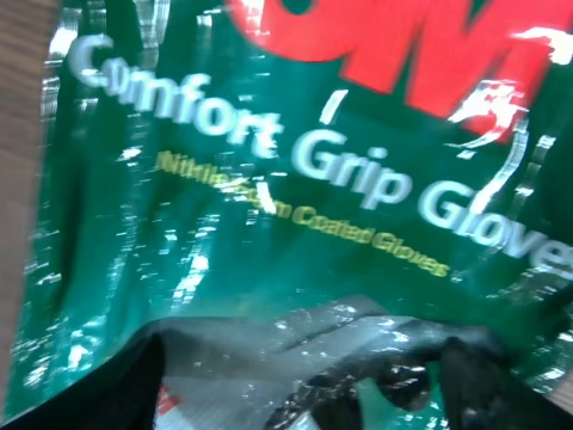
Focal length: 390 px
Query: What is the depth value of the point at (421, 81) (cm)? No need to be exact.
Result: Approx. 8 cm
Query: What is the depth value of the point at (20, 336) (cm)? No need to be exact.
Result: Approx. 14 cm
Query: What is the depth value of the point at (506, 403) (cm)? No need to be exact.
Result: Approx. 6 cm
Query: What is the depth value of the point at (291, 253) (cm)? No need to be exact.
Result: Approx. 9 cm
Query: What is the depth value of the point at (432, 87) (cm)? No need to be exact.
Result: Approx. 8 cm
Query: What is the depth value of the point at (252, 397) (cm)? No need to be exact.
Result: Approx. 10 cm
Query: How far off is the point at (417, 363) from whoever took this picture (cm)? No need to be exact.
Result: Approx. 9 cm
